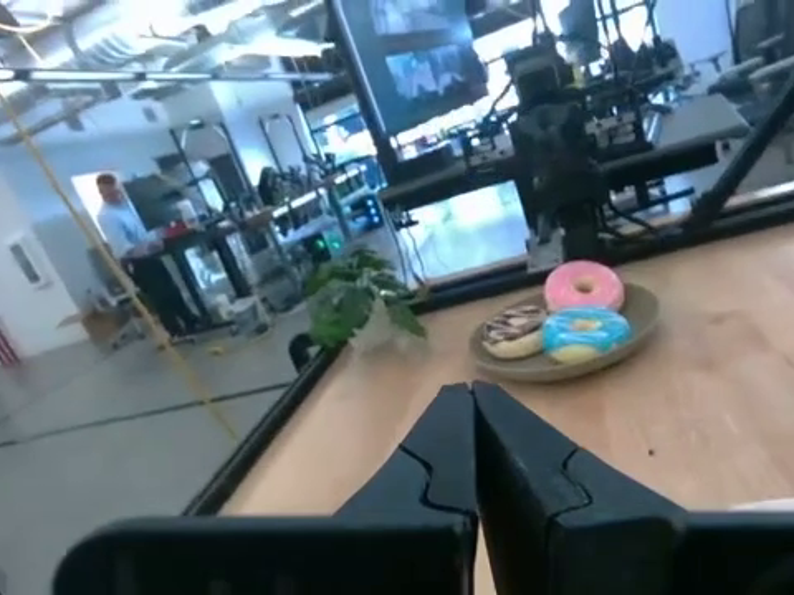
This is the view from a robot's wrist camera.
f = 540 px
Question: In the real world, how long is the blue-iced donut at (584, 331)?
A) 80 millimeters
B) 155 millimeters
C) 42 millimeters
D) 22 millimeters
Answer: A

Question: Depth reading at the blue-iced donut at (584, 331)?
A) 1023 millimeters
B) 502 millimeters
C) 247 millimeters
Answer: B

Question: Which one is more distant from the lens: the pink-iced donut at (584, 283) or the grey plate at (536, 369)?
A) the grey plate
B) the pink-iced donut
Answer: B

